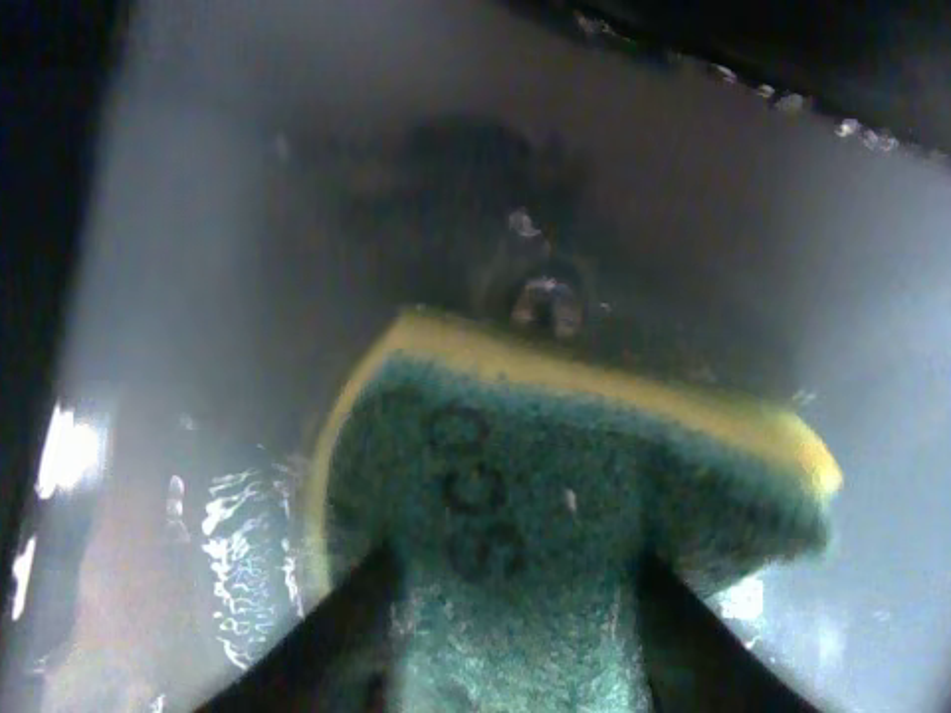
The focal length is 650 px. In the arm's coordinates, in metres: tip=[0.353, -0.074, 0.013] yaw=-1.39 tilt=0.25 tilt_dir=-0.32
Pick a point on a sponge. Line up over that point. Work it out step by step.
Sponge: at (549, 498)
Going straight down, the gripper lands at: (511, 586)
Gap right in the image ≈ 0.003 m
Gap up in the image ≈ 0.020 m
Image right, in the arm's axes = (cos(yaw), sin(yaw)) = (cos(-1.39), sin(-1.39)) = (0.180, -0.984)
Image up, in the arm's axes = (-sin(yaw), cos(yaw)) = (0.984, 0.180)
Move = gap right × image right + gap up × image up = 0.003 × (0.180, -0.984) + 0.020 × (0.984, 0.180) = (0.020, 0.001) m
Goal = tip + move = (0.353, -0.074) + (0.020, 0.001) = (0.373, -0.073) m
Length of the move = √(0.020² + 0.001²) = 0.02002 m
Lined up to begin with (within 0.02 m)? 0.02002 ≥ 0.02, so no
